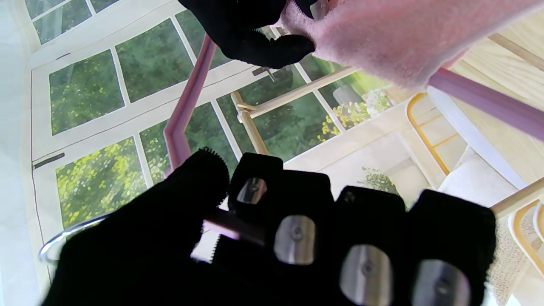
Which is closest to the camera between the spot at (45, 99) and the spot at (257, 183)? Reply in plain English. -> I'd say the spot at (257, 183).
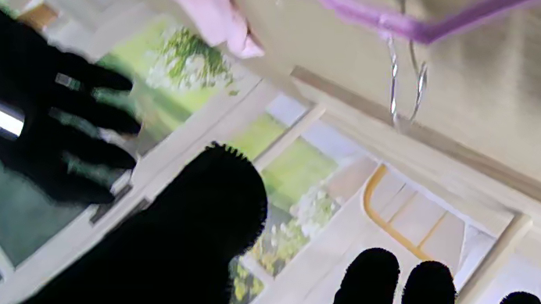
Which is closest to the camera between the spot at (417, 261) and the spot at (153, 35)? Reply in plain English. -> I'd say the spot at (417, 261).
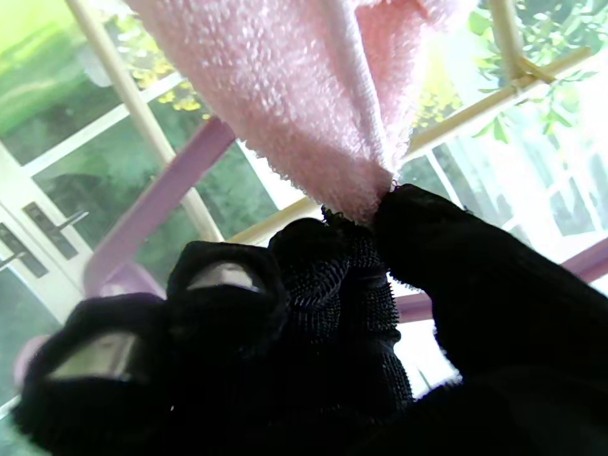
Which is closest to the camera between the spot at (454, 227) and the spot at (76, 55)? Reply in plain English. -> I'd say the spot at (454, 227).
